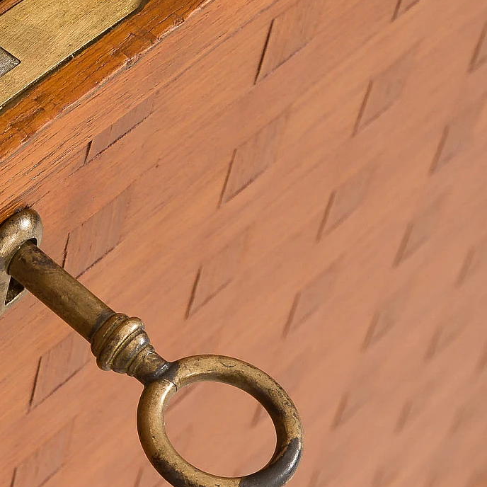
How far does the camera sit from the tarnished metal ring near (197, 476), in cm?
24.9 cm
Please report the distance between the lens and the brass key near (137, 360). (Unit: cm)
25.8 cm
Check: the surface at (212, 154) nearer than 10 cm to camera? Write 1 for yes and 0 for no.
0
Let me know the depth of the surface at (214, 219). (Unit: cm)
32.7 cm
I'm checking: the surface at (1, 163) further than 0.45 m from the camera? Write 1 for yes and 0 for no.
0
